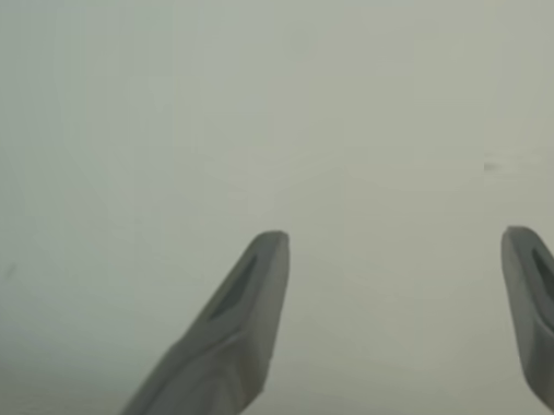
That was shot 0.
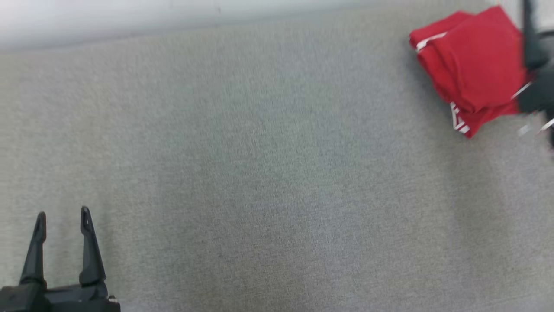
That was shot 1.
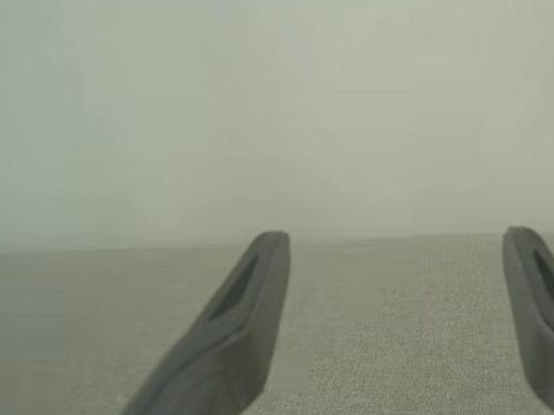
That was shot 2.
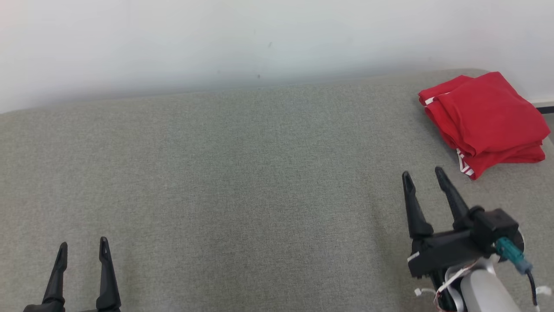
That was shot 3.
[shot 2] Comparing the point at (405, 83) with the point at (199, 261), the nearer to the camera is the point at (199, 261).
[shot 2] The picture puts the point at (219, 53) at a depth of 59.3 centimeters.
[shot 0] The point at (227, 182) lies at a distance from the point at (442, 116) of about 19.3 centimeters.
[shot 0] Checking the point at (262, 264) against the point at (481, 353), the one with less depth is the point at (262, 264).
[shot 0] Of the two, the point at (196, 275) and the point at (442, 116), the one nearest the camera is the point at (442, 116).
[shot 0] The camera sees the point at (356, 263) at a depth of 49.2 centimeters.
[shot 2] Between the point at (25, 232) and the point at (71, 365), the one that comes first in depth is the point at (71, 365).
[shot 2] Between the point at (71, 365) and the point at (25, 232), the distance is 46.4 centimeters.
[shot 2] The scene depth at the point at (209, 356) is 8.1 centimeters.
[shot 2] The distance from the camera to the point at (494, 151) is 53.7 centimeters.
